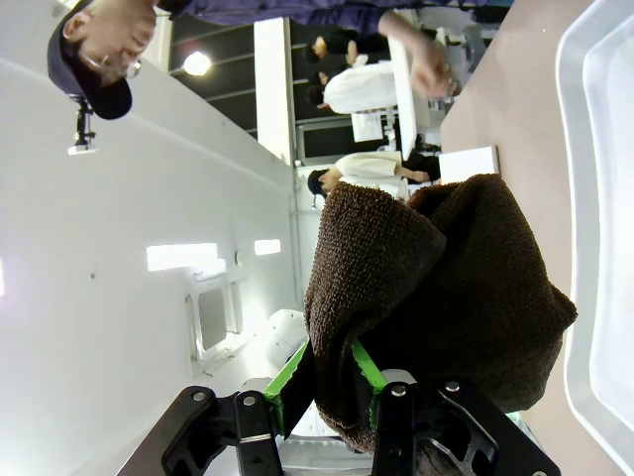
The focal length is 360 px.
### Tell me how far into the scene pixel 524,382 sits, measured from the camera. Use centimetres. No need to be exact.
12 centimetres

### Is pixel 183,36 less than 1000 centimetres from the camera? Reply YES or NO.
YES

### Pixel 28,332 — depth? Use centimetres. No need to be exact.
123 centimetres

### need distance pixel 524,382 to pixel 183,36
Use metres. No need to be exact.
6.78 metres

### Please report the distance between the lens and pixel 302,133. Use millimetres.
6295 millimetres

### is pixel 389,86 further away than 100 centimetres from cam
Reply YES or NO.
YES

